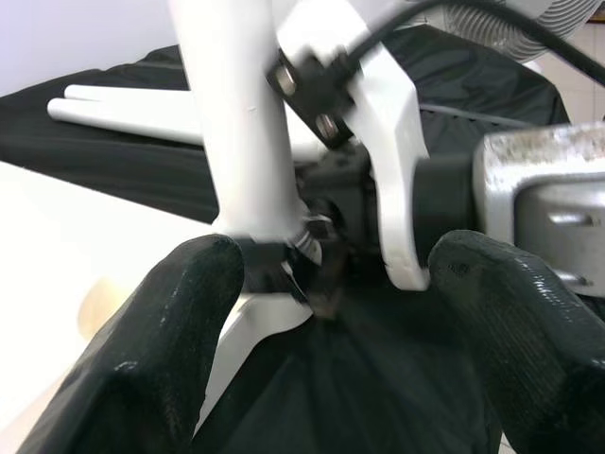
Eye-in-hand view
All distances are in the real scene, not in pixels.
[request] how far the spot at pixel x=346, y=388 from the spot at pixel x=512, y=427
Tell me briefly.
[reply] About 4.6 inches apart.
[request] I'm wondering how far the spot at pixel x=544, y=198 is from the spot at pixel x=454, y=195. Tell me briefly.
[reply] ~1.0 inches
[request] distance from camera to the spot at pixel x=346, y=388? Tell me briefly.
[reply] It's 6.9 inches away.
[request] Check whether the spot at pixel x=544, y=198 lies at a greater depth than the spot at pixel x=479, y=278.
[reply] yes
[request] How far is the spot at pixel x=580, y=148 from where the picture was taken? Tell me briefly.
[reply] The depth is 4.4 inches.
